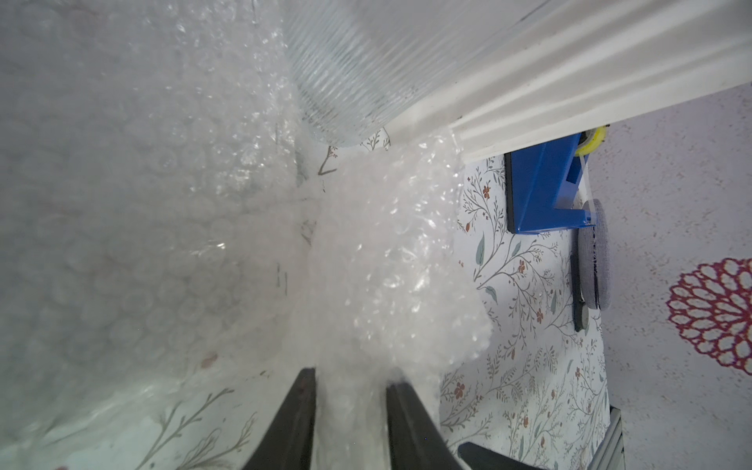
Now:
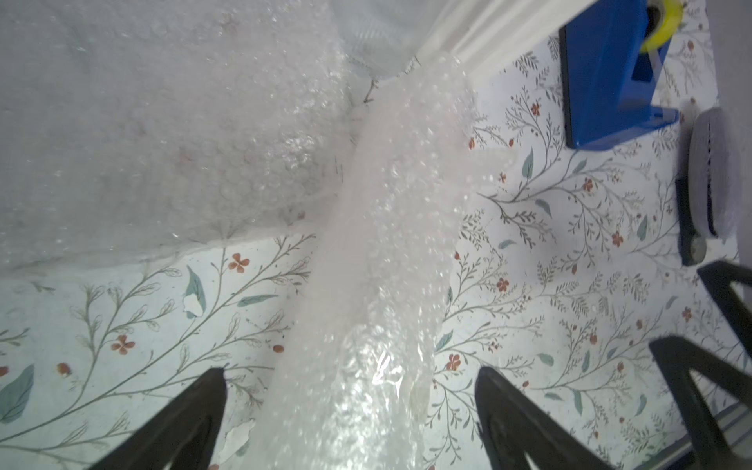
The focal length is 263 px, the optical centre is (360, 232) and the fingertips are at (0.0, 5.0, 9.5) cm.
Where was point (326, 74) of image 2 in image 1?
[271, 137]
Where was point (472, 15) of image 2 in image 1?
[468, 101]
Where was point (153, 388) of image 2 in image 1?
out of view
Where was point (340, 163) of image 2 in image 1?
[284, 270]
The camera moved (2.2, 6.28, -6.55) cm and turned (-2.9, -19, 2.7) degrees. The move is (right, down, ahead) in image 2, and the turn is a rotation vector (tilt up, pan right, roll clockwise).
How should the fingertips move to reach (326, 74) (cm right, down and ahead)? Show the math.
Match in image 1: (271, 137)
Lens distortion: small, but non-square pixels can throw off triangulation
Depth ~ 21.2 cm
Right of the camera ~ -2.8 cm
Down from the camera ~ -12.0 cm
Offset = (right, down, depth) - fingertips = (-2.8, -12.0, 21.2) - (0.0, 5.0, 9.5) = (-2.8, -17.0, 11.7) cm
Is that point where the fingertips would close? no
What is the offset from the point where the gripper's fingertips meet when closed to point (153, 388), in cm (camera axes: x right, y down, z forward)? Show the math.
Match in image 1: out of view, so can't triangulate
Depth ~ 17.8 cm
Right of the camera ~ -14.0 cm
Down from the camera ~ 9.9 cm
Offset = (right, down, depth) - fingertips = (-14.0, 9.9, 17.8) - (0.0, 5.0, 9.5) = (-14.0, 4.9, 8.3) cm
Is that point where the fingertips would close? no
